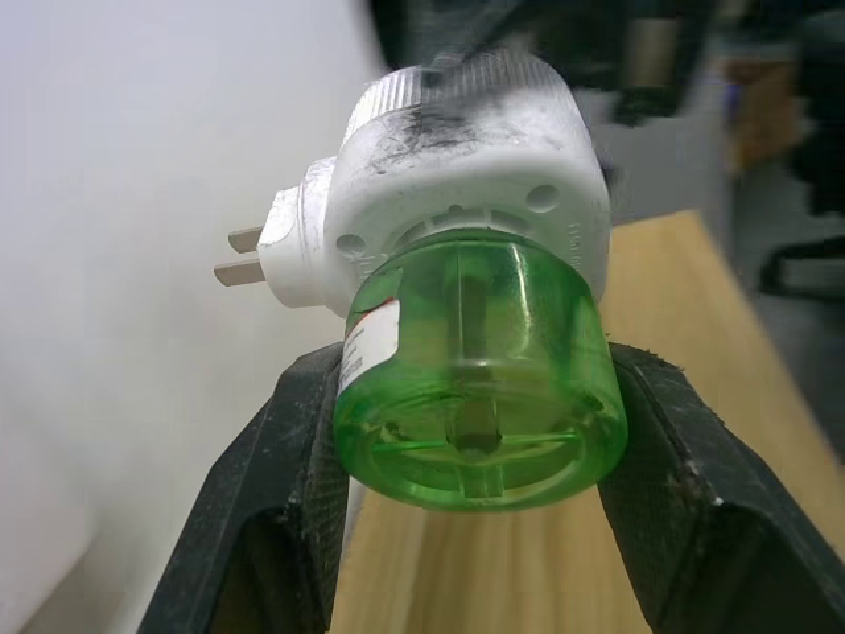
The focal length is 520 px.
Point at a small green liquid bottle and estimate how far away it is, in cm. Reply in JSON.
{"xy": [479, 403], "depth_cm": 6.3}
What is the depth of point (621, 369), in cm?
7.7
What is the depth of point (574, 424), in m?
0.07
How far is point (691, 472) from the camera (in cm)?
6.0
